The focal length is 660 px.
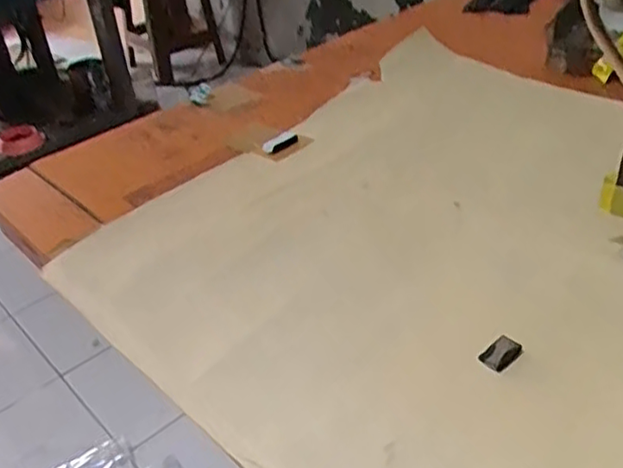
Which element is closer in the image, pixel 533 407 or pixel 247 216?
pixel 533 407

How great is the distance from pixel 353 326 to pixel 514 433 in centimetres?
11.4

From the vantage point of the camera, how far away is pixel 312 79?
2.622ft

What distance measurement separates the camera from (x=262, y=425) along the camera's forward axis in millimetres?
345

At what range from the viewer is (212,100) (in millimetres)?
716

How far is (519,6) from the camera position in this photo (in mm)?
946

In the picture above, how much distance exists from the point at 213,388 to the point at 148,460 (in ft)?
3.858

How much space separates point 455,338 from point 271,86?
0.457m

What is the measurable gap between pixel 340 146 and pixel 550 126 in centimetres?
18.3

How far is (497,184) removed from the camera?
53.3 cm

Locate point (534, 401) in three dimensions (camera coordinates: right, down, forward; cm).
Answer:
(11.5, 8.7, 33.9)

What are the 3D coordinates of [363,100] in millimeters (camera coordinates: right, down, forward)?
(53, -135, 663)

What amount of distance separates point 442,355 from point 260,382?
10.3 centimetres

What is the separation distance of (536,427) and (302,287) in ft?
0.564

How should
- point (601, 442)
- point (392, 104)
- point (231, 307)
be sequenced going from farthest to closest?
point (392, 104) > point (231, 307) > point (601, 442)

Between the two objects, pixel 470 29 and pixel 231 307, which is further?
pixel 470 29

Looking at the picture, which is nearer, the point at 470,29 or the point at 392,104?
the point at 392,104

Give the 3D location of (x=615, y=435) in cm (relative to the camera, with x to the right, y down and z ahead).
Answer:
(14.9, 9.8, 32.1)

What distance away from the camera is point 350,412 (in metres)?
0.346

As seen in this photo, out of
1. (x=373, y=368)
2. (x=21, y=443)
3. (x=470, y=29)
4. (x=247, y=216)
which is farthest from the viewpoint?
(x=21, y=443)

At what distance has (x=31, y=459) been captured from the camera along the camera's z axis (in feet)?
5.458

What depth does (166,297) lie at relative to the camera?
436 millimetres

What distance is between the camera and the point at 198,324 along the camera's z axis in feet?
1.341
